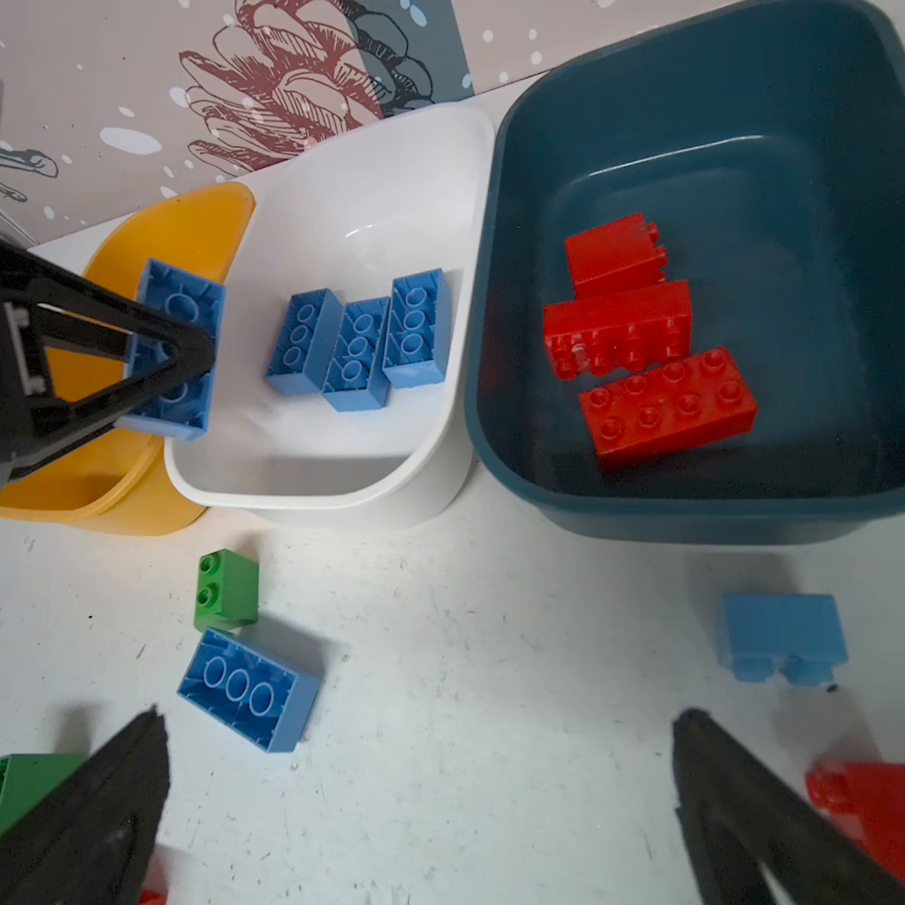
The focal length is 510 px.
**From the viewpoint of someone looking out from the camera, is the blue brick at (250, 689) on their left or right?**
left

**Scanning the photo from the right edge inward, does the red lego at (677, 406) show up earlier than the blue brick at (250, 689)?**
yes

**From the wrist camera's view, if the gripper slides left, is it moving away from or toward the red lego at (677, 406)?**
away from

